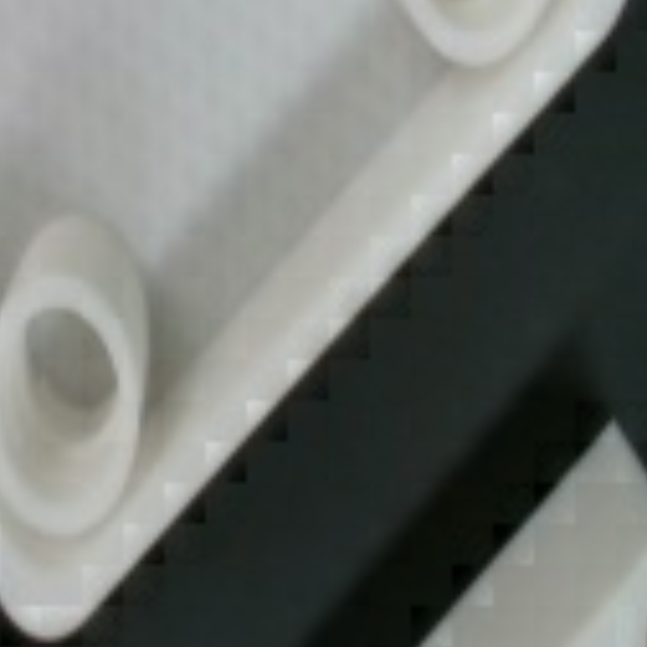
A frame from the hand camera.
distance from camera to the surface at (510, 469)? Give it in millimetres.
Approx. 212 mm
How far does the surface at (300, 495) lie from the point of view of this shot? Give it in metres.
Approx. 0.205 m
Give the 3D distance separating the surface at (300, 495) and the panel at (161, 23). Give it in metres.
Approx. 0.075 m
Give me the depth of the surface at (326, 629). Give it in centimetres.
Approx. 21.4 cm
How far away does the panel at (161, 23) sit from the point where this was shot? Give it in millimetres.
Approx. 177 mm
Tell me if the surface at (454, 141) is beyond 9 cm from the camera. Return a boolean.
True
